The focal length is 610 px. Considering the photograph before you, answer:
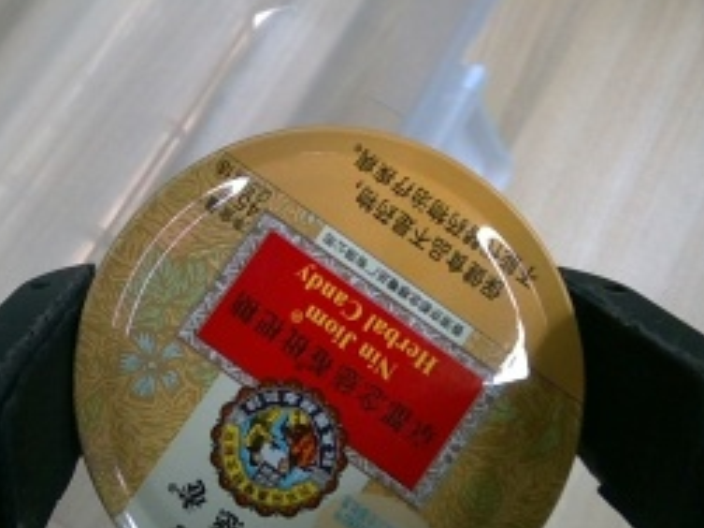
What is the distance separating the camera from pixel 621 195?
280mm

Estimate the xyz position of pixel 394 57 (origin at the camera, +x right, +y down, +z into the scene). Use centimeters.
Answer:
(1.8, -9.2, 27.8)

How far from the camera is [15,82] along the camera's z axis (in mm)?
248

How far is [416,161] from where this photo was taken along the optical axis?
0.272 feet

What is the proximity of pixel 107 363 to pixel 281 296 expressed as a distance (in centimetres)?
2.4

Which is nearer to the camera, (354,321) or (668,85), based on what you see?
(354,321)

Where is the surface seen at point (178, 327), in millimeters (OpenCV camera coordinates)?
(-23, 8, 77)

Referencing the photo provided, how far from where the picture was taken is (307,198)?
0.080m

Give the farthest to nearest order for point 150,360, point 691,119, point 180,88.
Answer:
point 691,119 > point 180,88 > point 150,360

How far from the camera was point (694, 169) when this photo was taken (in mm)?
288

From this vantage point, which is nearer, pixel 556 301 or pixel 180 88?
pixel 556 301

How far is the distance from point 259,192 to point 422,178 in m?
0.022

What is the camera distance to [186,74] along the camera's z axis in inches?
10.27

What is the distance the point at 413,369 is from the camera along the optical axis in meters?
0.081

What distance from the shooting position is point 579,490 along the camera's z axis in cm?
25.0

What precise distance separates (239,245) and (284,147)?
14mm

